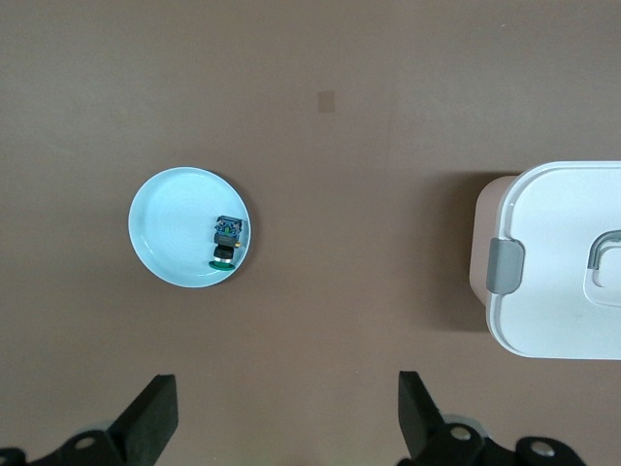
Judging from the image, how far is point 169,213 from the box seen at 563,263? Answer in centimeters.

53.2 cm.

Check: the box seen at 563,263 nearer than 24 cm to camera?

No.

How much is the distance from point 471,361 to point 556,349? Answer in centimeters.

18.8 cm.

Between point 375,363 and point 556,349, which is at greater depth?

Point 375,363.

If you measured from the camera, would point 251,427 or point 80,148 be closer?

Point 80,148.

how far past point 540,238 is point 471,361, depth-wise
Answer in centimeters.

20.1 cm.

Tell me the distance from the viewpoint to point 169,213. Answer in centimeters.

57.4 cm.

